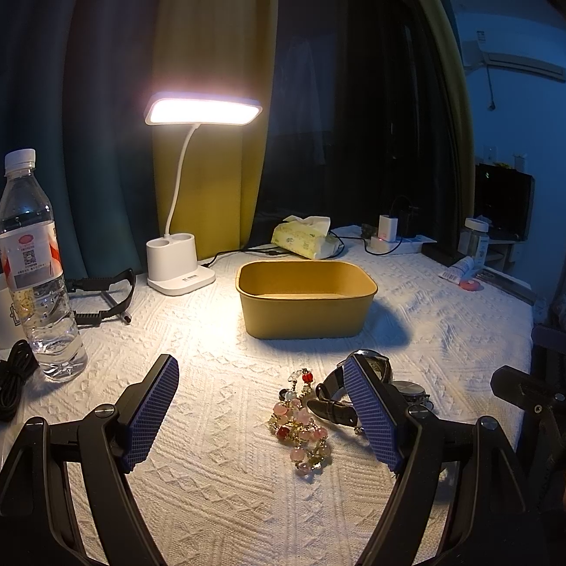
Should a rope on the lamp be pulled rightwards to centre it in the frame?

Yes

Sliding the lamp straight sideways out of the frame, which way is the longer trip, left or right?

Right

